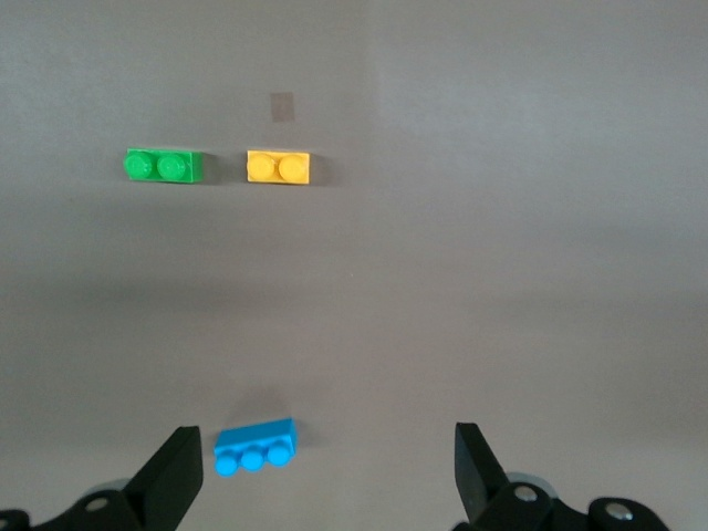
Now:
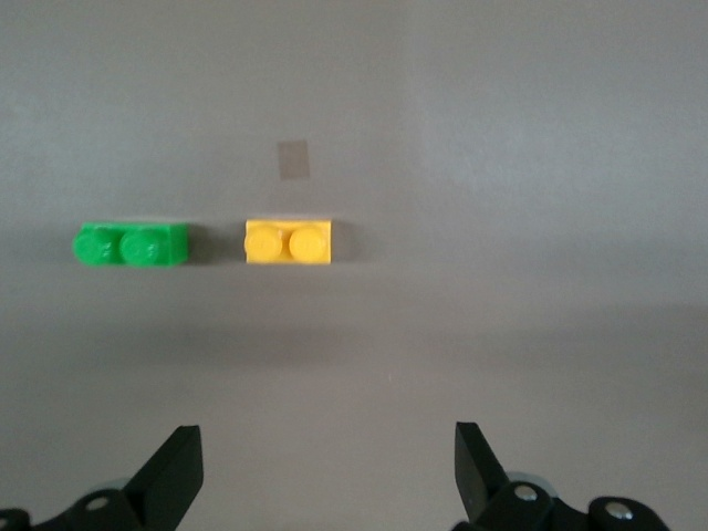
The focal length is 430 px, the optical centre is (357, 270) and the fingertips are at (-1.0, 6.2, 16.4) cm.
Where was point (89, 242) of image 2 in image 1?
[135, 161]
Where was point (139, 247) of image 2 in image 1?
[171, 166]
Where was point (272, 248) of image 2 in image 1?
[267, 170]
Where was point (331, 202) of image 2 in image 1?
[310, 140]
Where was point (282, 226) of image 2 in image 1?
[274, 155]
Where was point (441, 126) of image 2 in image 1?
[393, 85]
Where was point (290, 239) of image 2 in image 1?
[279, 164]
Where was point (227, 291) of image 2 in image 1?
[232, 204]
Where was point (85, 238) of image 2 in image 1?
[133, 158]
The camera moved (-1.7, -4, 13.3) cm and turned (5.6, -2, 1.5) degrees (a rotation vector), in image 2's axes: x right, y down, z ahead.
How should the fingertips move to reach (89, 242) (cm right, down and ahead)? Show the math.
Match in image 1: (135, 161)
Lens distortion: small
Corrected for the turn = (135, 161) rotated by (-5.6, 2, -1.5) degrees = (155, 212)
Disparity in x = 155 − 89 = 66 px
Pixels from centre = 155 − 357 = -202 px
Depth = (focal length × move right − pixels from centre × move ahead) ÷ disparity = (430 × (-1.7) − (-202) × 13.3) ÷ 66 = (-731 − (-2686.6)) ÷ 66 = 1955.6 ÷ 66 = 29.6 cm
Right of the camera ≈ -18.6 cm
Down from the camera ≈ -1.9 cm
Offset = (right, down, depth) − fingertips = (-18.6, -1.9, 29.6) − (-1.0, 6.2, 16.4) = (-17.6, -8.1, 13.2) cm
Is that point where the fingertips would close? no
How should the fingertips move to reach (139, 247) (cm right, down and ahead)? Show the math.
Match in image 1: (171, 166)
Lens distortion: small
Corrected for the turn = (171, 166) rotated by (-5.6, 2, -1.5) degrees = (190, 215)
Disparity in x = 190 − 139 = 51 px
Pixels from centre = 190 − 357 = -167 px
Depth = (focal length × move right − pixels from centre × move ahead) ÷ disparity = (430 × (-1.7) − (-167) × 13.3) ÷ 51 = (-731 − (-2221.1)) ÷ 51 = 1490.1 ÷ 51 = 29.2 cm
Right of the camera = (x − centre x) × depth ÷ focal length = (139 − 357) × 29.2 ÷ 430 = -14.8 cm
Down from the camera = (y − centre y) × depth ÷ focal length = (247 − 270) × 29.2 ÷ 430 = -1.6 cm
Offset = (right, down, depth) − fingertips = (-14.8, -1.6, 29.2) − (-1.0, 6.2, 16.4) = (-13.8, -7.8, 12.8) cm
Is that point where the fingertips would close? no
